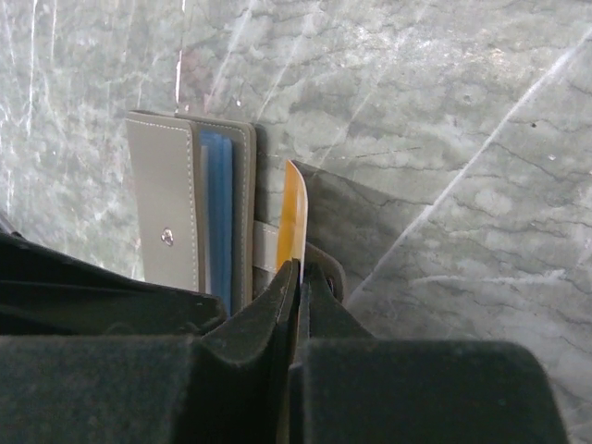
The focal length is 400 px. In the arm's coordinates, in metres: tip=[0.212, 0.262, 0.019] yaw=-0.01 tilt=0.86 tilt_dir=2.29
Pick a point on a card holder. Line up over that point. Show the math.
Card holder: at (166, 138)
Going straight down, the gripper lands at: (326, 259)
Gap right in the picture ≈ -0.057 m
Gap up in the picture ≈ 0.046 m
Picture right, in the arm's axes = (cos(yaw), sin(yaw)) = (cos(-0.01), sin(-0.01)) = (1.000, -0.010)
Picture up, in the arm's axes = (-sin(yaw), cos(yaw)) = (0.010, 1.000)
Move = gap right × picture right + gap up × picture up = -0.057 × (1.000, -0.010) + 0.046 × (0.010, 1.000) = (-0.057, 0.047) m
New position = tip + move = (0.212, 0.262) + (-0.057, 0.047) = (0.155, 0.309) m
Distance to move = √((-0.057)² + 0.047²) = 0.074 m
Lined up before the move (within 0.02 m)? 0.074 ≥ 0.02, so no
